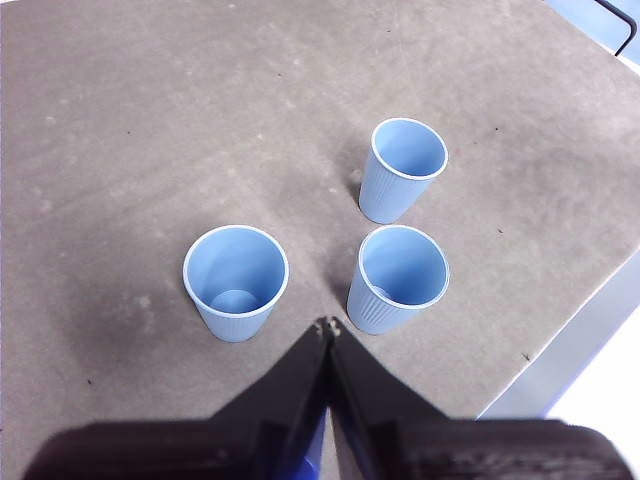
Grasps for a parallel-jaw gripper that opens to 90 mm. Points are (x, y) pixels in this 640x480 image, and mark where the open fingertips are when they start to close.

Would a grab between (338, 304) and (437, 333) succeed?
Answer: No

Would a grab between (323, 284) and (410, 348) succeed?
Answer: No

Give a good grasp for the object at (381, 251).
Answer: [[356, 241], [441, 300]]

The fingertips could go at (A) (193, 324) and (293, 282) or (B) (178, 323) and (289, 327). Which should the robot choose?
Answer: A

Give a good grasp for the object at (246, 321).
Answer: [[181, 281], [288, 283]]

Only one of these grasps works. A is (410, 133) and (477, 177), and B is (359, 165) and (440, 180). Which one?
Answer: B

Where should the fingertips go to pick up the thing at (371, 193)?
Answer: [[364, 145], [439, 181]]

